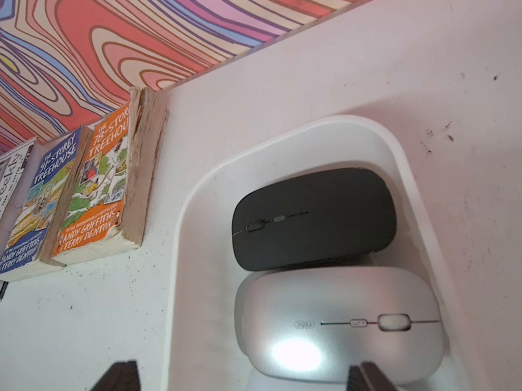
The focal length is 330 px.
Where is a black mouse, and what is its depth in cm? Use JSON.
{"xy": [322, 215], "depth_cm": 21.4}
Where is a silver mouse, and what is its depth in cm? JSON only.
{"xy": [319, 320], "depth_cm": 18.6}
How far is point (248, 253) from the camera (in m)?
0.232
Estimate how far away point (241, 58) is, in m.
0.430
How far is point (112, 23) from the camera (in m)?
0.458
